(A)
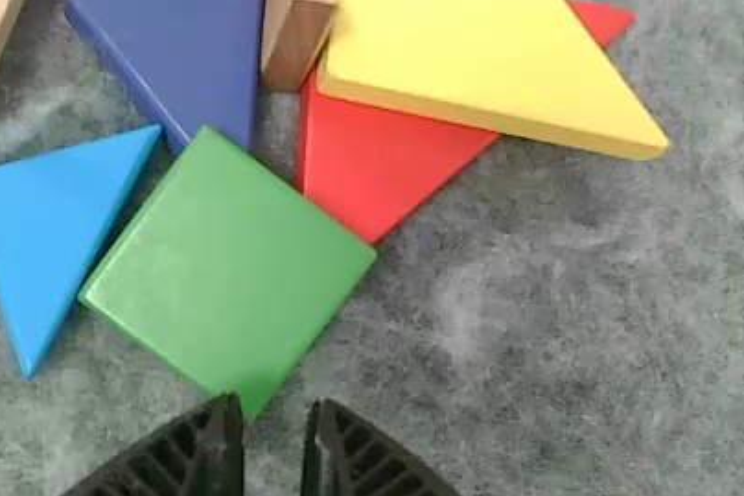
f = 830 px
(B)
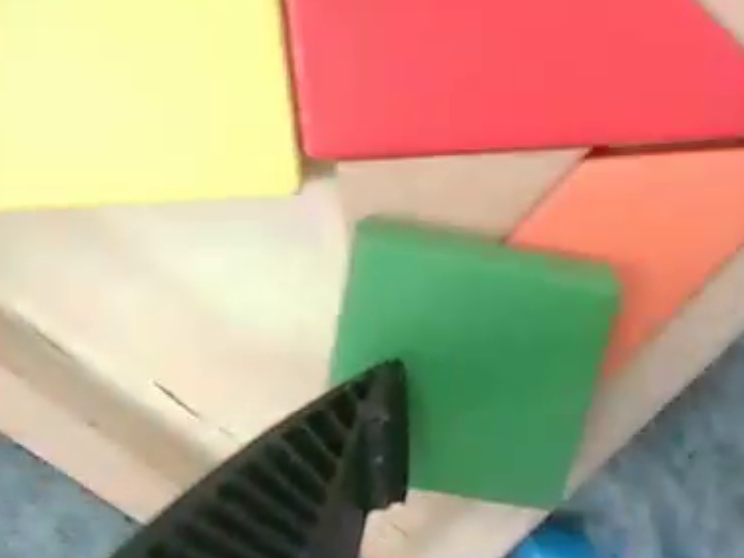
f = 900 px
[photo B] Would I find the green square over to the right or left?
Right.

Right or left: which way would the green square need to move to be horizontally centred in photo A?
Right.

